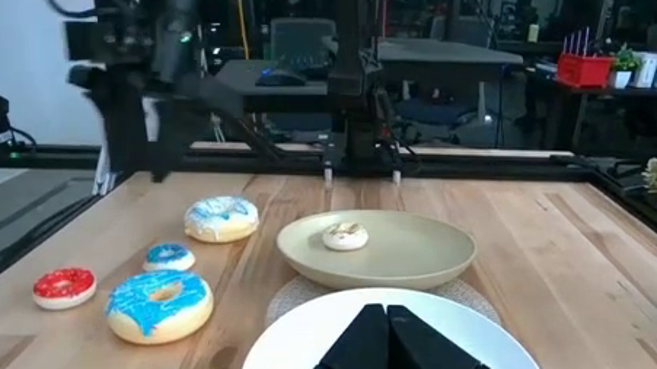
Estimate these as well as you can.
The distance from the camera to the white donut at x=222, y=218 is 52.8 cm.
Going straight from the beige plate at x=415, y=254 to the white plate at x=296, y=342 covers 19.8 cm.
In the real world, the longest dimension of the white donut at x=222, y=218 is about 8.1 cm.
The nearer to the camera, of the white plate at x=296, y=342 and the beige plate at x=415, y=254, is the white plate.
